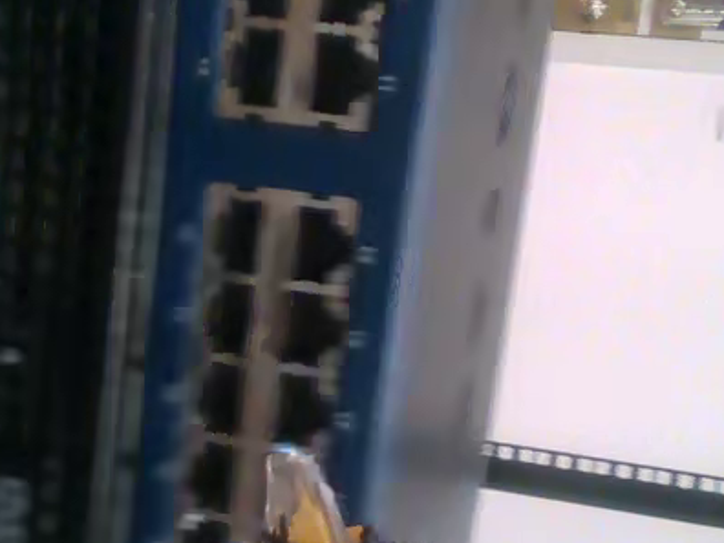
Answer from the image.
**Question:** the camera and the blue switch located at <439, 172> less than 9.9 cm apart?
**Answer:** no

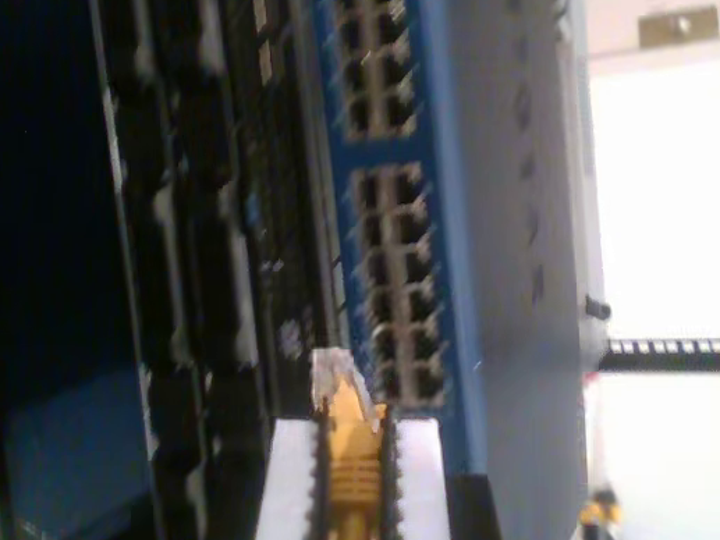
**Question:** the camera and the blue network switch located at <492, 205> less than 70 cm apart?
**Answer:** yes

